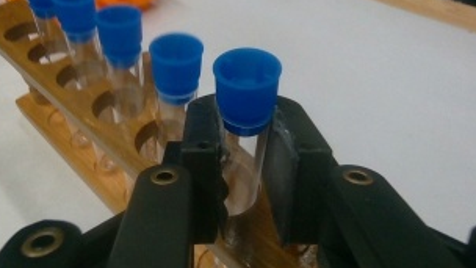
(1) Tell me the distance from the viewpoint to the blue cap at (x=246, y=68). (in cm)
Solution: Approx. 7.5 centimeters
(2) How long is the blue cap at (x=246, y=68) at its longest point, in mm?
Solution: Approx. 19 millimeters
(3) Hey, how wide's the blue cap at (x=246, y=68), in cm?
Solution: Approx. 1.2 centimeters
